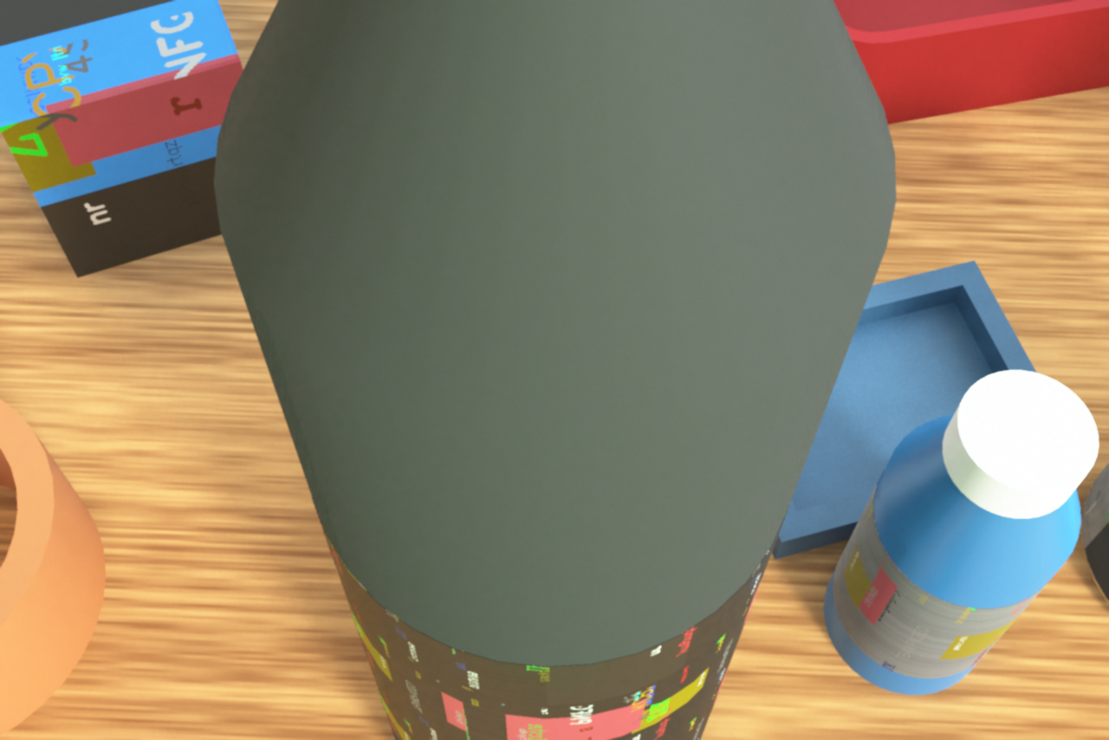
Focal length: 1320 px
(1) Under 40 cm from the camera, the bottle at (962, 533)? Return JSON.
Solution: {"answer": true}
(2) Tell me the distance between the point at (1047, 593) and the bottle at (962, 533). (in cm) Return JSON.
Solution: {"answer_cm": 10.8}
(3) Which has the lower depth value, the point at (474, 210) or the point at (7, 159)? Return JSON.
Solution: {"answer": "point at (474, 210)"}
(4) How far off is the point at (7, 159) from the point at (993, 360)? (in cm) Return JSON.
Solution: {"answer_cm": 34.4}
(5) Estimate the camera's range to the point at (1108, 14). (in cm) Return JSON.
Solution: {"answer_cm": 45.5}
